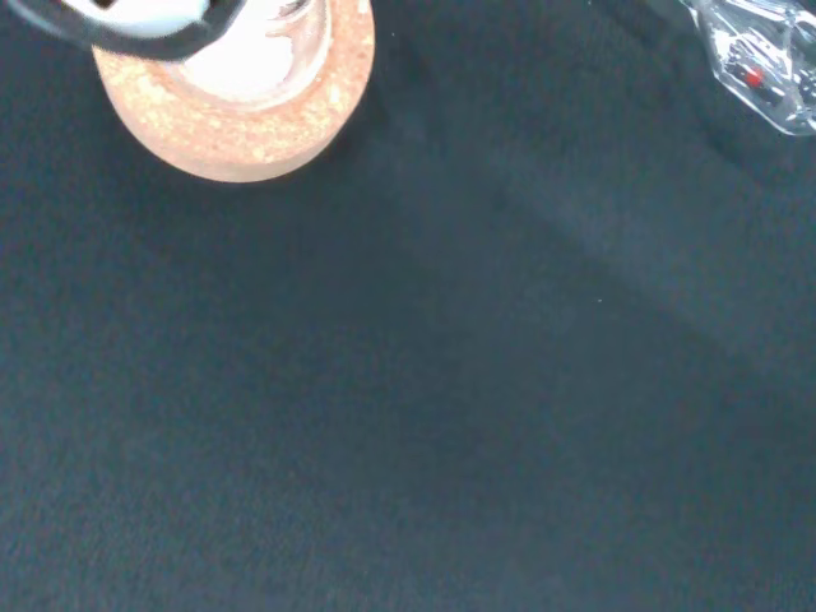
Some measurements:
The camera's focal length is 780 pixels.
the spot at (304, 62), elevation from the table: 3 centimeters
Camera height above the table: 25 centimeters
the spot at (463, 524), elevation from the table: 0 centimeters
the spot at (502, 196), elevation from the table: 0 centimeters
